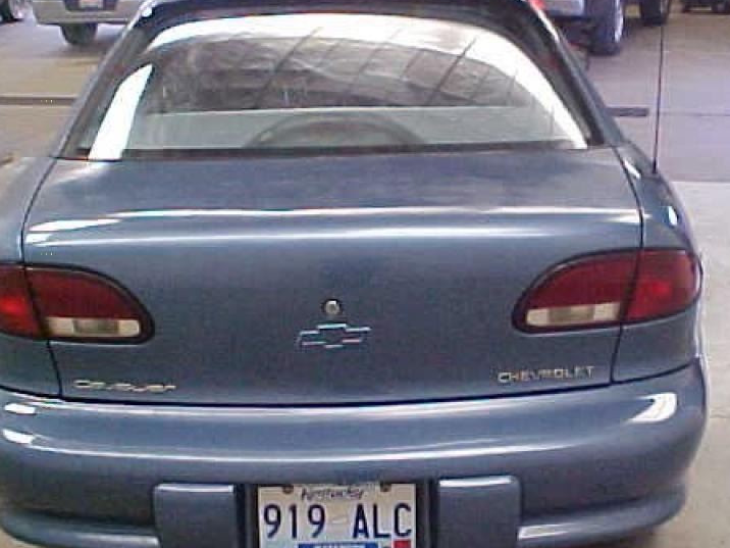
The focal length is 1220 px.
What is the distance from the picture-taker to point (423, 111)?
9.67 ft

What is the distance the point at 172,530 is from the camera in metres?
2.26

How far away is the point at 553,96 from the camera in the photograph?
118 inches

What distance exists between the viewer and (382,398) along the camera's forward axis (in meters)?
2.30

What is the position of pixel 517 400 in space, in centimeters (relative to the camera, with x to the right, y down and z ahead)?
(29, 24, 231)

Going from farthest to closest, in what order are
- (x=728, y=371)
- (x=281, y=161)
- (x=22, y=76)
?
1. (x=22, y=76)
2. (x=728, y=371)
3. (x=281, y=161)

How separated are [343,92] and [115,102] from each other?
56 centimetres

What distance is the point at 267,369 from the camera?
7.51 ft

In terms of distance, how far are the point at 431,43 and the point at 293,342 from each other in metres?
1.14

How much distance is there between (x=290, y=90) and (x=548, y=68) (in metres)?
0.65

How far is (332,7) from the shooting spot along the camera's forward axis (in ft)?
10.5

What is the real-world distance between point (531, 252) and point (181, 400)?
2.35 feet

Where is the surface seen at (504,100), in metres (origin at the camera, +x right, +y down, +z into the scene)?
(0.34, -0.42, 2.97)

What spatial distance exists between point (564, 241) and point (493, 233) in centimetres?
14

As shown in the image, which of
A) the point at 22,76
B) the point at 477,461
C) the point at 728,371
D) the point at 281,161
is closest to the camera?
the point at 477,461

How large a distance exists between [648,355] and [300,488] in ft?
2.41

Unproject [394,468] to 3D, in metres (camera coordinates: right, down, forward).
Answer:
(0.05, 0.35, 2.22)

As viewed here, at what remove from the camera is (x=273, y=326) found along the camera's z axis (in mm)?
2268

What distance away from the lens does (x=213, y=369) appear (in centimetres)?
230

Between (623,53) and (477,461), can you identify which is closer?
(477,461)

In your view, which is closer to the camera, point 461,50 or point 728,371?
point 461,50

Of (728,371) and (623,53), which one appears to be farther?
(623,53)

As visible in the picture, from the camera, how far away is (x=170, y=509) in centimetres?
225
